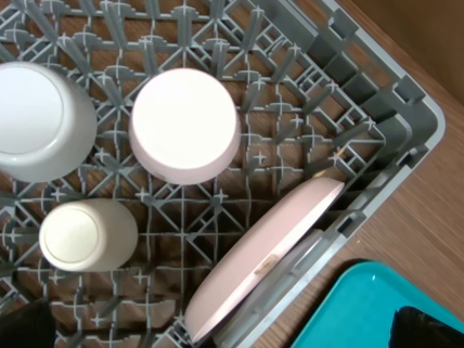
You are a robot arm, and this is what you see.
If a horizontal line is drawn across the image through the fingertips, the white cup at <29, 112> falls above it.
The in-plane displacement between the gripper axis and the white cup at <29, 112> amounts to 17.5 centimeters to the left and 0.2 centimeters up.
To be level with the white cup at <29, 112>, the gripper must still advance 24.4 centimeters.
